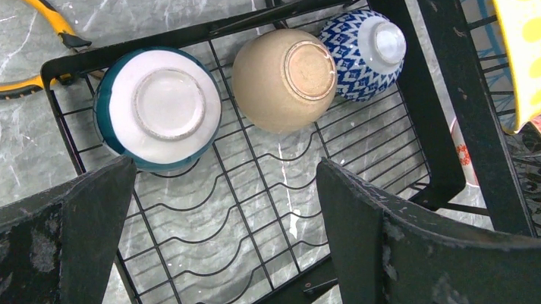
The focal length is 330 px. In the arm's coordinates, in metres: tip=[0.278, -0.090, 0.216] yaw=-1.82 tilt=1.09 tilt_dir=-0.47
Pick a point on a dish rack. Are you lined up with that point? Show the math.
Dish rack: pixel (221, 243)
Spot straight below the gripper: (168, 168)
Offset right in the image ≈ 0.073 m
Offset up in the image ≈ -0.077 m
Image right, in the arm's axes = (cos(yaw), sin(yaw)) = (cos(-1.82), sin(-1.82)) = (-0.247, -0.969)
Image up, in the arm's axes = (-sin(yaw), cos(yaw)) = (0.969, -0.247)
Move = offset right × image right + offset up × image up = 0.073 × (-0.247, -0.969) + (-0.077) × (0.969, -0.247) = (-0.093, -0.052) m
Goal = tip + move = (0.278, -0.090) + (-0.093, -0.052) = (0.185, -0.142) m
Distance to move = √((-0.093)² + (-0.052)²) = 0.107 m
Lined up (within 0.02 m)? 0.107 ≥ 0.02, so no
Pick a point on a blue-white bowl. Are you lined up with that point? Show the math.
Blue-white bowl: pixel (364, 40)
Spot straight below the gripper: (168, 168)
Offset right in the image ≈ 0.210 m
Offset up in the image ≈ 0.145 m
Image right, in the arm's axes = (cos(yaw), sin(yaw)) = (cos(-1.82), sin(-1.82)) = (-0.247, -0.969)
Image up, in the arm's axes = (-sin(yaw), cos(yaw)) = (0.969, -0.247)
Move = offset right × image right + offset up × image up = 0.210 × (-0.247, -0.969) + 0.145 × (0.969, -0.247) = (0.089, -0.239) m
Goal = tip + move = (0.278, -0.090) + (0.089, -0.239) = (0.367, -0.329) m
Distance to move = √(0.089² + (-0.239)²) = 0.255 m
Lined up (within 0.02 m)? 0.255 ≥ 0.02, so no
